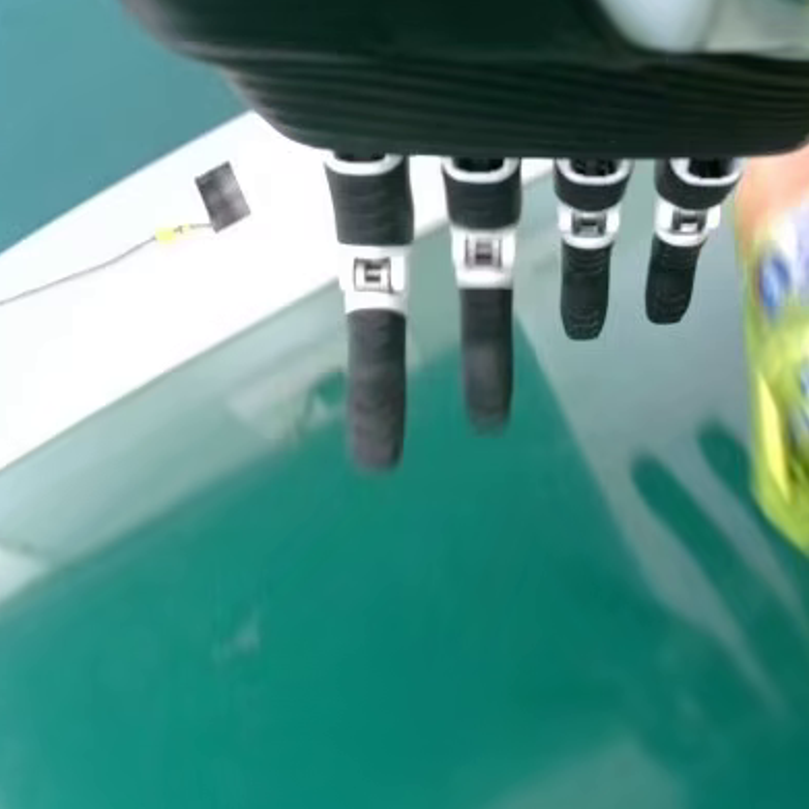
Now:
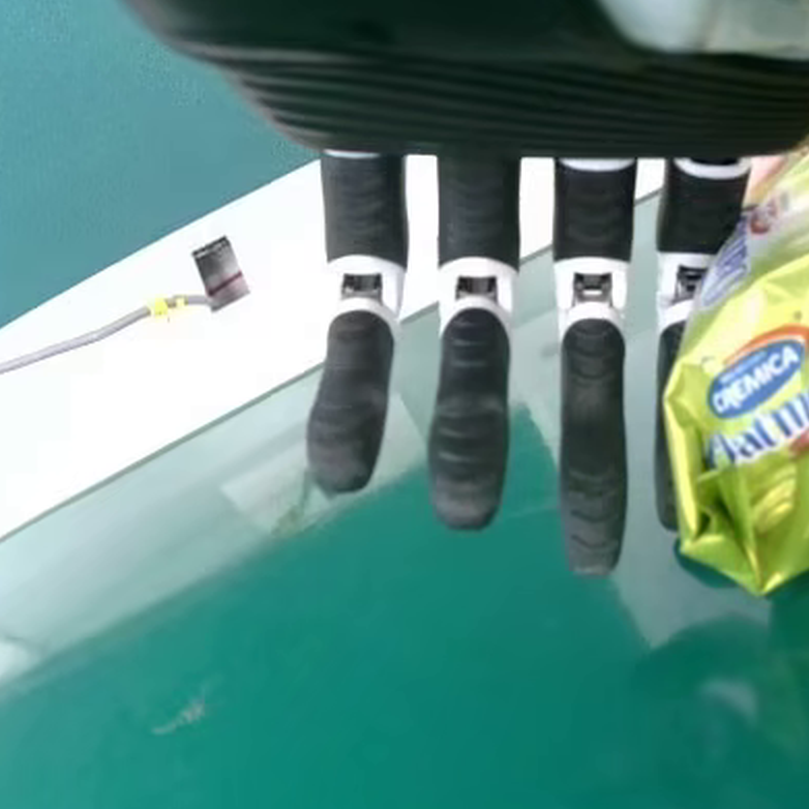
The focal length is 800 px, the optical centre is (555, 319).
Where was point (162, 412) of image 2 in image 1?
[168, 332]
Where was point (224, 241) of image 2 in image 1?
[226, 166]
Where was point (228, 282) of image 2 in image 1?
[229, 202]
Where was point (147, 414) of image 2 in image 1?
[153, 335]
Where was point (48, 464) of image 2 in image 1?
[57, 385]
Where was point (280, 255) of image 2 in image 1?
[281, 178]
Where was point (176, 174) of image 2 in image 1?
[177, 99]
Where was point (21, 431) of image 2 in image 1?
[30, 354]
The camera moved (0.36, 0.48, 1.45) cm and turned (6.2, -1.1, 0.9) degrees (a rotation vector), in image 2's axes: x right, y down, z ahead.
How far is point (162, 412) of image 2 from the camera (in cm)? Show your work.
Same point in image 1: (168, 332)
Lens distortion: too large to triangulate
Estimated depth ≈ 33.7 cm
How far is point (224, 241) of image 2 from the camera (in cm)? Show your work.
Same point in image 1: (226, 166)
Lens distortion: too large to triangulate
Estimated depth ≈ 36.6 cm
